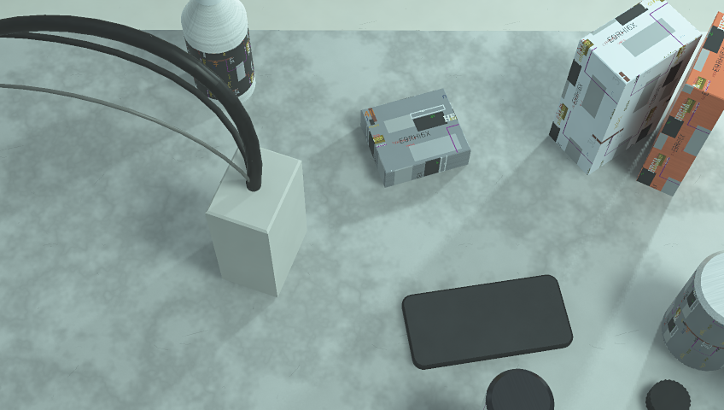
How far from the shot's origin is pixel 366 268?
97.0 cm

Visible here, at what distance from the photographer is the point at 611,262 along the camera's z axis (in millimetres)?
977

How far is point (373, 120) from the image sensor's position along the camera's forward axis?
1.02m

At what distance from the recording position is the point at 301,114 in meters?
1.05

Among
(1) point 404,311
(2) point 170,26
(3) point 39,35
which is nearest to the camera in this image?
(3) point 39,35

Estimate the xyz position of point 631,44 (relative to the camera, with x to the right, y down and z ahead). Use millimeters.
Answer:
(242, -144, 902)

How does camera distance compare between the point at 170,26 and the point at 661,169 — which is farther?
the point at 170,26

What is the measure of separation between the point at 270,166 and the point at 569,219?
1.045ft

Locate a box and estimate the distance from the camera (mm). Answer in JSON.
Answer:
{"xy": [414, 137], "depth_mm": 1007}

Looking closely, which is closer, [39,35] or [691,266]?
[39,35]

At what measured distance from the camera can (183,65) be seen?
73.0cm

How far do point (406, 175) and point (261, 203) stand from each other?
0.676ft

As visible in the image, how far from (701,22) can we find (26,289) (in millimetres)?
1475

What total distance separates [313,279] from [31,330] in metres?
0.27

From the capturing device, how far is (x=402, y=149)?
1.00 m

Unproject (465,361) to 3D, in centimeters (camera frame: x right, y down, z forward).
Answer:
(9.5, 14.3, 92.0)

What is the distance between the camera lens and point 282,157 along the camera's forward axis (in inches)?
34.19

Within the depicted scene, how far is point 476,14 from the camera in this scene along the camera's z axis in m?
1.97
